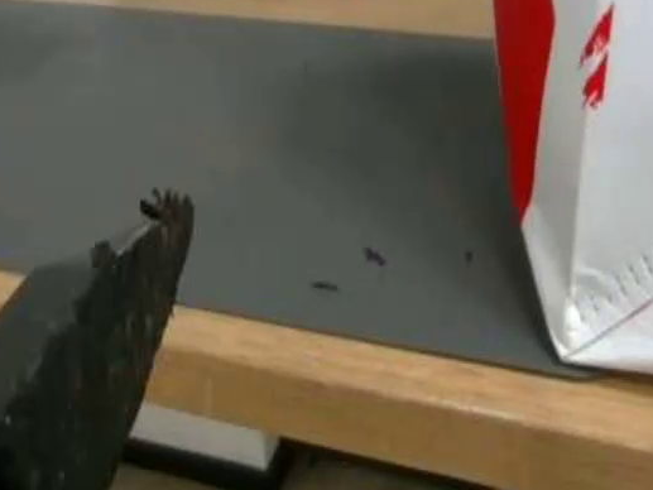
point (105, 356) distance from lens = 99 millimetres
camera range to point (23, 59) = 525 millimetres
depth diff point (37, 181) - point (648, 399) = 141 millimetres
